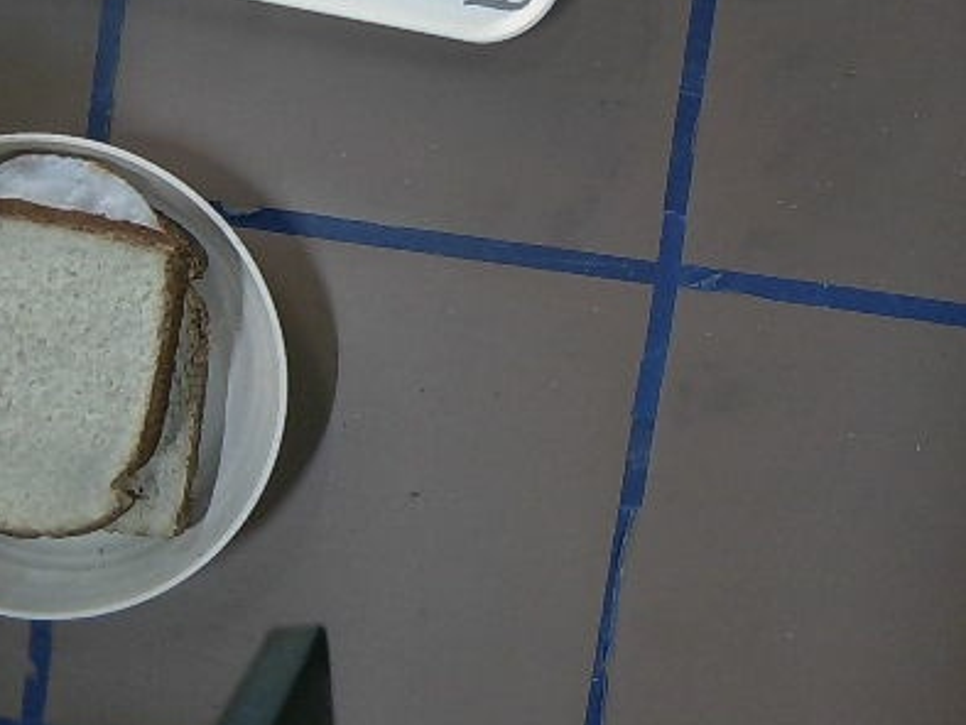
- vertical offset, wrist-cam image, gripper line to the bread at x=38, y=309
Give it in centimetres.
- You need 0.3 cm up.
- Suppose you drive the end effector forward by 15 cm. Would you still come up short of the bread at x=38, y=309? (yes/no)
- yes
- Which way should I jog the tool to line it up with the bread at x=38, y=309, left or right?
- left
